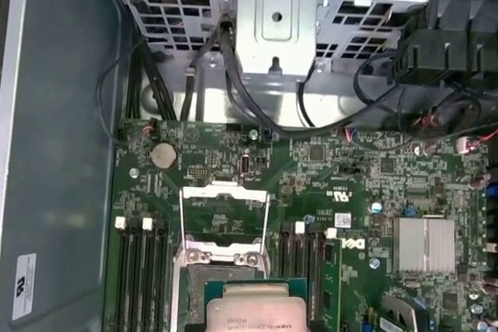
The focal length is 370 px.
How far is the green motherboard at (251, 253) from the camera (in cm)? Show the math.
Actual size ~ 29.9 cm
Edges: (108, 247), (485, 263)
Size in pixels = sqrt((485 - 108)**2 + (263 - 247)**2) = 377 px
Distance from the camera = focal length * actual size / size in pixels = 370 * 29.9 / 377 = 29.3 cm
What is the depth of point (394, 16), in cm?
24.2
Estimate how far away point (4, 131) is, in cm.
14.2
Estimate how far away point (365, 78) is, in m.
0.32
